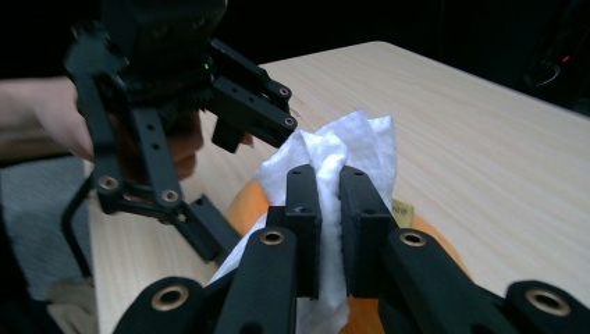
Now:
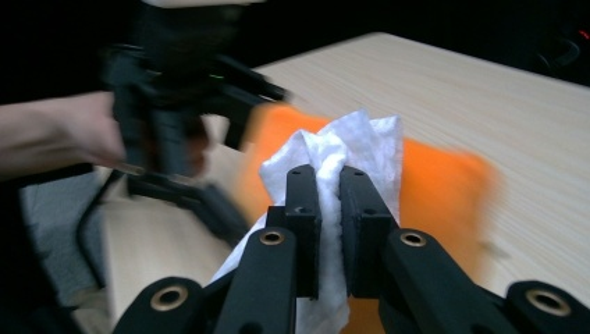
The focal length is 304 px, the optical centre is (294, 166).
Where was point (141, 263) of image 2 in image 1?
[128, 264]
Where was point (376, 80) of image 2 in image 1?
[374, 87]
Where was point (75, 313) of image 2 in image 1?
[49, 309]
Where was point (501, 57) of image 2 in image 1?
[488, 74]
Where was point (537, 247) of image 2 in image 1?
[529, 268]
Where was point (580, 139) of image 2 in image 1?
[569, 164]
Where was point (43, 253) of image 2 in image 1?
[12, 238]
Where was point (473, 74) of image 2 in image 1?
[469, 90]
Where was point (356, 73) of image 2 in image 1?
[355, 79]
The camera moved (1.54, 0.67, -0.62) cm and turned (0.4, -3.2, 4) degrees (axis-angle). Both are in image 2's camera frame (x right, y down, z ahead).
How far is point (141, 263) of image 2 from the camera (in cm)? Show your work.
Same point in image 1: (128, 264)
Lens distortion: small
Corrected for the turn = (128, 264) rotated by (-0.4, 3.2, -4) degrees = (156, 274)
Disparity in x = 156 - 141 = 15 px
Pixels from centre = 156 - 294 = -138 px
Depth = (focal length * move right - pixels from centre * move ahead) / disparity = (304 * 1.54 - (-138) * (-0.62)) / 15 = (468.16 - 85.56) / 15 = 382.6 / 15 = 25.5 cm
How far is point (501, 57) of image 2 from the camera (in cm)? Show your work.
Same point in image 1: (488, 74)
Lens distortion: small
Corrected for the turn = (488, 74) rotated by (-0.4, 3.2, -4) degrees = (505, 59)
Disparity in x = 505 - 501 = 4 px, too small to triangulate
Estimated depth: about 145.4 cm
